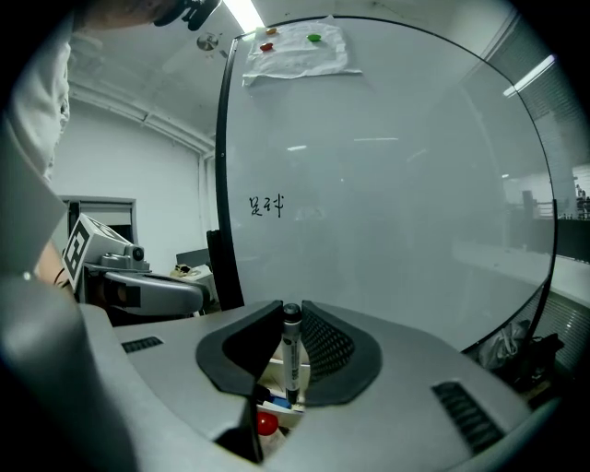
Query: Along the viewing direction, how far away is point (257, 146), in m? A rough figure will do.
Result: 0.18 metres
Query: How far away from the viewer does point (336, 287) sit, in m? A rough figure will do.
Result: 0.17 metres
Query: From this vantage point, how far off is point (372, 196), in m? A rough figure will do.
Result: 0.15 metres
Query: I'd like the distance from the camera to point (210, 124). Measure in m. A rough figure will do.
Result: 2.11 metres
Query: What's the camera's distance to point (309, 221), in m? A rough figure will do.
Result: 0.17 metres
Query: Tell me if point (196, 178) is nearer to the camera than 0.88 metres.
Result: no
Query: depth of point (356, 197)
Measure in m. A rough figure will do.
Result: 0.16 metres
